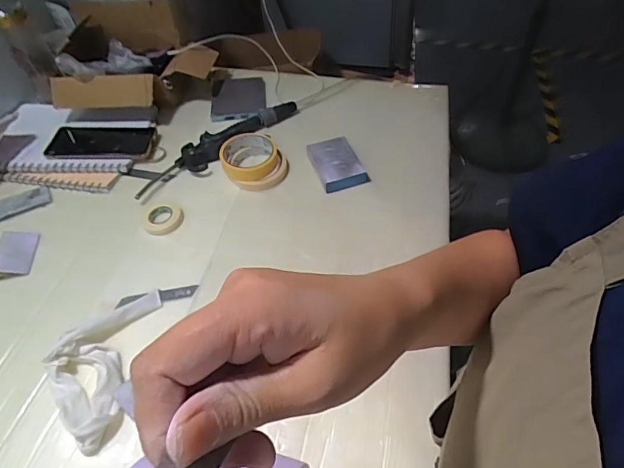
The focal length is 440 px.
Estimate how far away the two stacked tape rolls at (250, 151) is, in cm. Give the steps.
Edges: (220, 161), (287, 161)
Physical span ≈ 10.8 cm
Span in pixels = 287 − 220 = 67 px
Depth = focal length × physical span ÷ span in pixels = 440 × 10.8 ÷ 67 = 70.9 cm
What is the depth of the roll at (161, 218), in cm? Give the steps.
Edges: (144, 220), (183, 220)
Physical span ≈ 5.8 cm
Span in pixels = 183 − 144 = 39 px
Depth = focal length × physical span ÷ span in pixels = 440 × 5.8 ÷ 39 = 65.4 cm
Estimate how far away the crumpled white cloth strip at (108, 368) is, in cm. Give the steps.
Edges: (154, 290), (87, 455)
Physical span ≈ 20.3 cm
Span in pixels = √((154 − 87)² + (455 − 290)²) = 178 px
Depth = focal length × physical span ÷ span in pixels = 440 × 20.3 ÷ 178 = 50.2 cm
